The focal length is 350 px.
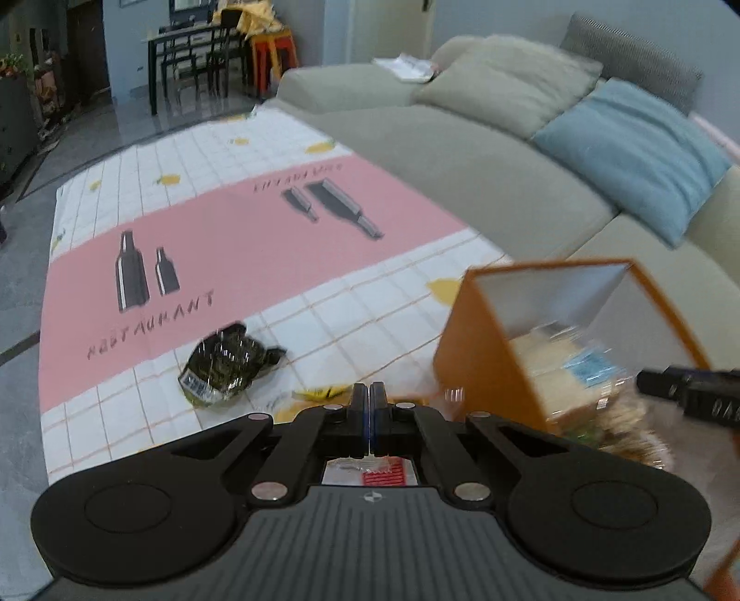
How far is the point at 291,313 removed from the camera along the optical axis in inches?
13.29

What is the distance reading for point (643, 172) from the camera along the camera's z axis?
0.521 meters

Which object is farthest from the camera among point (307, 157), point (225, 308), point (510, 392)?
point (307, 157)

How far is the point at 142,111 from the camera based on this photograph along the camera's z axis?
2.283m

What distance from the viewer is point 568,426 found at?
0.215 m

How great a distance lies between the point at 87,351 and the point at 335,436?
1.136 feet

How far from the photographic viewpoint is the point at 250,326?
1.055ft

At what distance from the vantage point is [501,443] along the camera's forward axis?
2.95 inches

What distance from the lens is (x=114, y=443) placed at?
21.9 cm

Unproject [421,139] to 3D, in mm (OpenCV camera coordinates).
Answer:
(107, -366, 687)

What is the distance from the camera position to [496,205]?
1.709 feet

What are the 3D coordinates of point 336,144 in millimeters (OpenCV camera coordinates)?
(-71, -326, 638)

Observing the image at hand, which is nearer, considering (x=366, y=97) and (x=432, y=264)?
(x=432, y=264)

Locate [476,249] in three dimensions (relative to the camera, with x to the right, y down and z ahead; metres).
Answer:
(0.137, -0.075, 0.435)

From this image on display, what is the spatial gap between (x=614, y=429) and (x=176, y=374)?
0.388 metres

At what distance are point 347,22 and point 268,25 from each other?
0.631 m

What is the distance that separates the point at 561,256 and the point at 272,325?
408 millimetres

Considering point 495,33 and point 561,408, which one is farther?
point 495,33

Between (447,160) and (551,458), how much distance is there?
0.651m

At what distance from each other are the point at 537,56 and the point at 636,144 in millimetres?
423

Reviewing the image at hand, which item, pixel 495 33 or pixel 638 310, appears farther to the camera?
pixel 495 33

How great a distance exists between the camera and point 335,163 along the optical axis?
1.879ft

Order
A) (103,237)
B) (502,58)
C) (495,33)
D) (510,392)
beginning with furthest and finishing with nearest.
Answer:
(495,33) > (502,58) > (103,237) > (510,392)
